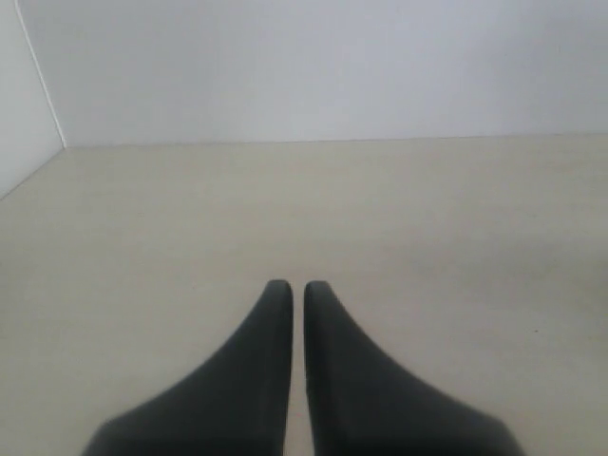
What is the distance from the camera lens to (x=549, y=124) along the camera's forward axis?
2.208 feet

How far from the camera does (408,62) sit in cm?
63.8

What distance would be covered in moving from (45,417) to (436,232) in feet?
1.231

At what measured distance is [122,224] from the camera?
1.784 ft

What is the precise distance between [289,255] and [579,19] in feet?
1.560

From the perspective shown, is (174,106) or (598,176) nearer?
(598,176)

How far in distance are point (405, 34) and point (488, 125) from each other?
18.4cm

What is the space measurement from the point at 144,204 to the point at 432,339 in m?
0.382

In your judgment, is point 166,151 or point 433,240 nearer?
point 433,240

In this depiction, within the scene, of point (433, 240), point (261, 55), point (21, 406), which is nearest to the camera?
point (21, 406)

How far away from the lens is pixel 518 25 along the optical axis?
0.602m

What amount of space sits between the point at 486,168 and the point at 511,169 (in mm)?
29

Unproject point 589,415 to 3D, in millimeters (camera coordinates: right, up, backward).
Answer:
(184, -134, -302)

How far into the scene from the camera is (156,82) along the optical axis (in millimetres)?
681

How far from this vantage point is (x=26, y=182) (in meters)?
0.667

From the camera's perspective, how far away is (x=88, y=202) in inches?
23.49

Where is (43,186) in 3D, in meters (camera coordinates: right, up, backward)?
(-0.356, 0.028, -0.649)

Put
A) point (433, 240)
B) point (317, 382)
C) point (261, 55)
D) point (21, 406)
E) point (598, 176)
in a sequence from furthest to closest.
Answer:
point (261, 55) → point (598, 176) → point (433, 240) → point (21, 406) → point (317, 382)

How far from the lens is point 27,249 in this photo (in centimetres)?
51.8

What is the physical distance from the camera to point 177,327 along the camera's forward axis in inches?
15.53

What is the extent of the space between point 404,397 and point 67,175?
0.709 m

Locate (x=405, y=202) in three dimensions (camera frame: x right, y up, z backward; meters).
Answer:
(0.119, 0.005, -0.540)

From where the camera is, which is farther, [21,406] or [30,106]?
[30,106]
